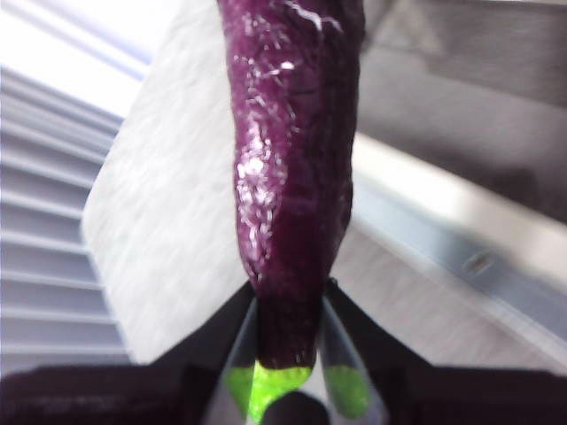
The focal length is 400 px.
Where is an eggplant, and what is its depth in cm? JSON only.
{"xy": [291, 177], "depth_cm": 9.8}
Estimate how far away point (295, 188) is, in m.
0.10
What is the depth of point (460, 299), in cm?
21.3
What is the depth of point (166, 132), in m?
0.49
